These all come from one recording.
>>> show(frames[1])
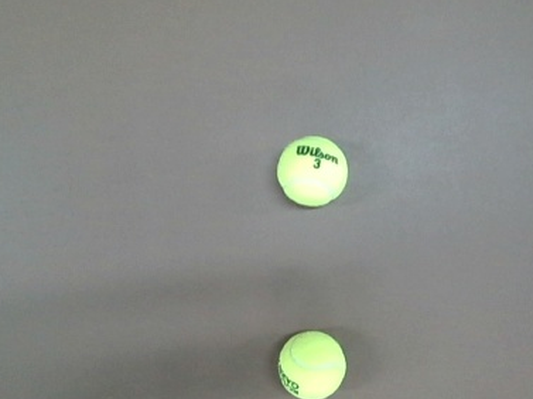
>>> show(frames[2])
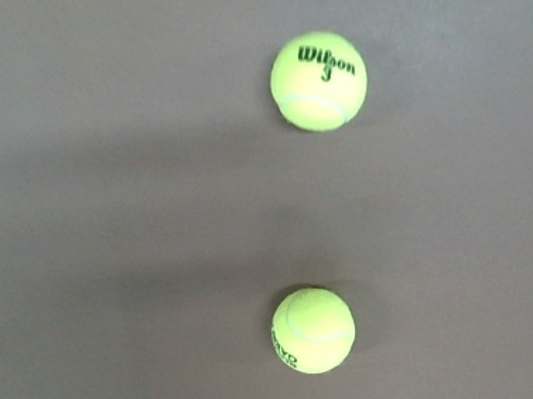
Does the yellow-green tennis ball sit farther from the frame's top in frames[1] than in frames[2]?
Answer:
yes
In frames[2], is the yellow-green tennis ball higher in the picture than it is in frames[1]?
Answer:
yes
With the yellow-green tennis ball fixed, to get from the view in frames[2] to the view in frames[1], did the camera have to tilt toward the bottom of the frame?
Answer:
no
